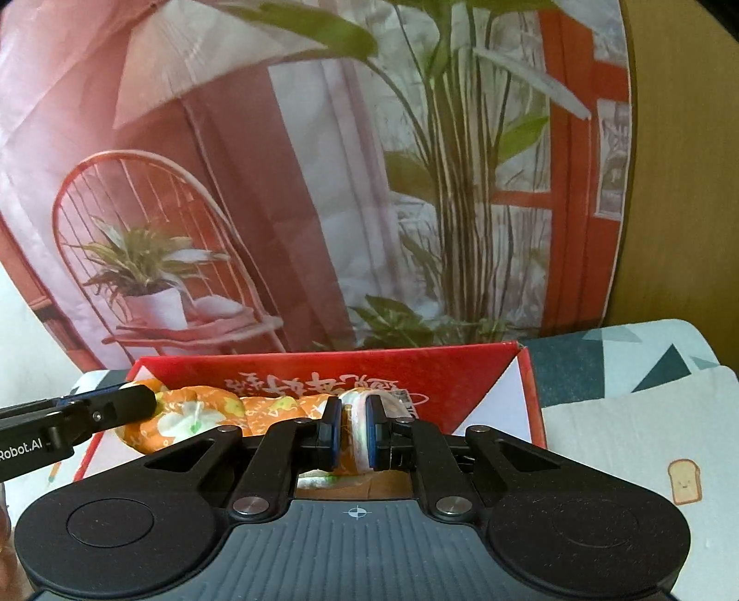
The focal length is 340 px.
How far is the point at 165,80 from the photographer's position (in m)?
0.276

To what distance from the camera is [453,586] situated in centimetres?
3.8

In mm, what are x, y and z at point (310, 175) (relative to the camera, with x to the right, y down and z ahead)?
(-48, -164, 361)

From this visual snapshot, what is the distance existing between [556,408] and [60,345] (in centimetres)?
107.8

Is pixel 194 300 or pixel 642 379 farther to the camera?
pixel 194 300

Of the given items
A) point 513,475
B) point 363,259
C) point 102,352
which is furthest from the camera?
point 102,352

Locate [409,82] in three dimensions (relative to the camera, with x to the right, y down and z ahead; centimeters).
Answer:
(5.4, -23.2, 27.4)

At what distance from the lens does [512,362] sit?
0.188 meters

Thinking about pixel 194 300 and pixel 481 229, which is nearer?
pixel 481 229

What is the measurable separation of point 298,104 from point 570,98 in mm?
283

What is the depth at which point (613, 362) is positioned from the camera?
0.942 ft

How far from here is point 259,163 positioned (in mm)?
353

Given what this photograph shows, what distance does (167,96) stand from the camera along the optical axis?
0.290m

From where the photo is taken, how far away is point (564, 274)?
0.385 meters

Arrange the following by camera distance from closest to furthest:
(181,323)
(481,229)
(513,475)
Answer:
(513,475), (481,229), (181,323)

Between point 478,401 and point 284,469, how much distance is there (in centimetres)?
18.0

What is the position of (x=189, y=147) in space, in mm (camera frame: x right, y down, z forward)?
(-193, -207, 337)

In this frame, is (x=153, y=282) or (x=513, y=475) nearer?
(x=513, y=475)

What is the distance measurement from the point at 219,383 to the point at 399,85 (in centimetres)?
31.5

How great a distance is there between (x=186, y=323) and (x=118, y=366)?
34.3 centimetres

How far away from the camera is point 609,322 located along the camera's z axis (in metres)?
0.415

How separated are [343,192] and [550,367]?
29.2 centimetres

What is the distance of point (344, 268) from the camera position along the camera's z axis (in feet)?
1.478
